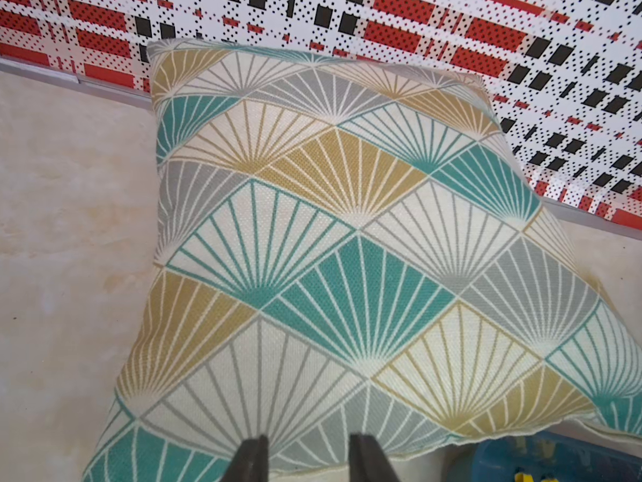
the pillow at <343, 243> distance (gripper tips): 137 mm.
